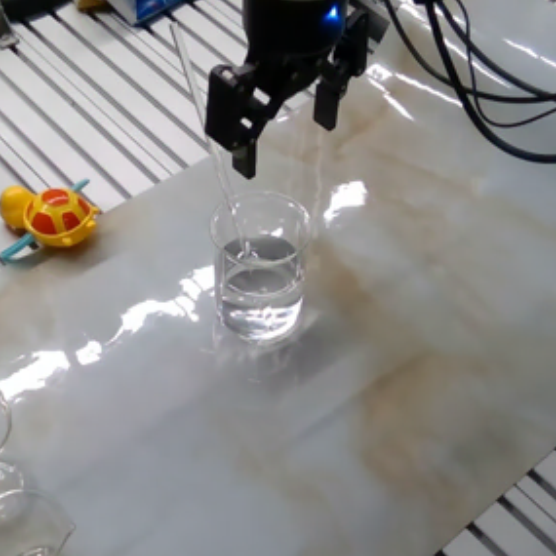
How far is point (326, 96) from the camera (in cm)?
74.0
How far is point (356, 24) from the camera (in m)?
0.69
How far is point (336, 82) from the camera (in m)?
0.72
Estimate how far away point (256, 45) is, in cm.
64.0
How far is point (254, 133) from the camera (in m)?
0.68
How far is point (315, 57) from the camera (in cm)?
67.1
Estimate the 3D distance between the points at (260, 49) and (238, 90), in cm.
3.3
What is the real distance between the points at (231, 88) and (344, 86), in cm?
12.9
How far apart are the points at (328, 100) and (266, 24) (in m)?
0.13
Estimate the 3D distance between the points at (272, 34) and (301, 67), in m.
0.06
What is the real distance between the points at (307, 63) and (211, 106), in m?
0.08
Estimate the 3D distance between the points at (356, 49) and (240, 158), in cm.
12.5
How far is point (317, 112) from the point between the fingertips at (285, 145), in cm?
4.4
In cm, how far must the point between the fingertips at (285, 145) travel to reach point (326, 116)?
4.4
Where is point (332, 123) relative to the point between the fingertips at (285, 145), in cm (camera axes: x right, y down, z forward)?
3.9, -1.9, 0.7
